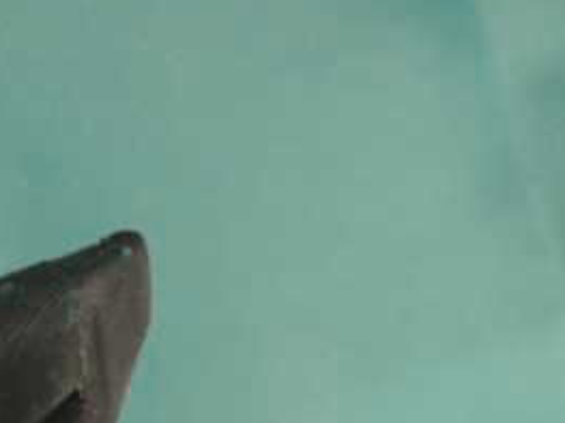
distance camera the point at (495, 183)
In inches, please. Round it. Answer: 16 inches.
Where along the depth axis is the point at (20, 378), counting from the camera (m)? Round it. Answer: 0.13 meters or so.
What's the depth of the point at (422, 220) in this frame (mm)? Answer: It's 406 millimeters away.
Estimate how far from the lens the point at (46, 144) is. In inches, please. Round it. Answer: Its depth is about 15 inches.
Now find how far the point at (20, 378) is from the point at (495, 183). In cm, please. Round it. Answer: They're about 29 centimeters apart.
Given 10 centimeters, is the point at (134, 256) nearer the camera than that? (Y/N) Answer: N
